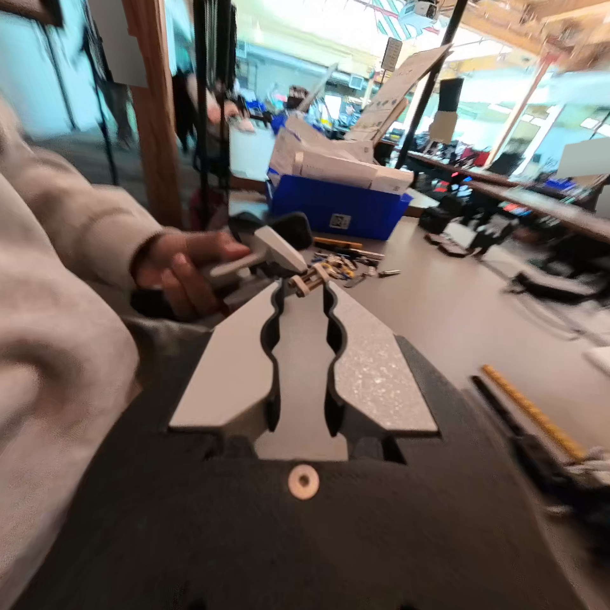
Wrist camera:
At what distance from the camera does the spot at [301, 17] appear? Use a full sentence. Answer: The spot at [301, 17] lies at roughly 4.35 m from the camera.
Seen from the camera, which is farther off, the spot at [232, 326] or the spot at [430, 312]? Use a full sentence. Answer: Looking at the spot at [232, 326] and the spot at [430, 312], the one further back is the spot at [430, 312].
how far is the spot at [216, 386] from the spot at [301, 17] in real life
Use a full sentence. Answer: A straight line from the spot at [301, 17] to the spot at [216, 386] would be 6.50 m long.
